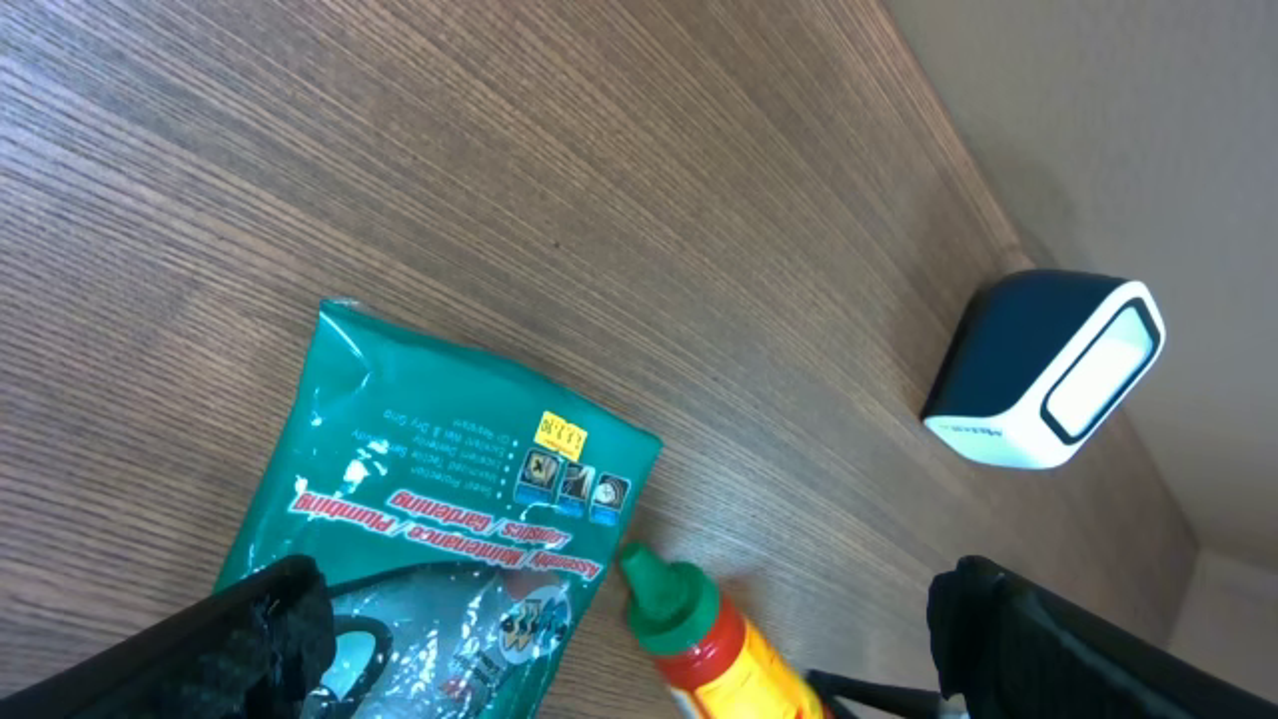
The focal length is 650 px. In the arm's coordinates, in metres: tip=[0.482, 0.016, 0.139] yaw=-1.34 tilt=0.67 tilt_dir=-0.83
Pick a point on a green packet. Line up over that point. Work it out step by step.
Green packet: at (454, 480)
Going straight down, the gripper lands at: (394, 410)
Error right in the image ~ 0.018 m
Error up in the image ~ -0.026 m
Image right, in the arm's axes = (cos(yaw), sin(yaw)) = (cos(-1.34), sin(-1.34)) = (0.229, -0.973)
Image up, in the arm's axes = (-sin(yaw), cos(yaw)) = (0.973, 0.229)
Move = error right * image right + error up * image up = 0.018 * (0.229, -0.973) + (-0.026) * (0.973, 0.229) = (-0.021, -0.023) m
Goal = tip + move = (0.482, 0.016) + (-0.021, -0.023) = (0.461, -0.007) m
Length of the move = sqrt((-0.021)**2 + (-0.023)**2) = 0.031 m
Lined up already (within 0.02 m)? 0.031 >= 0.02, so no
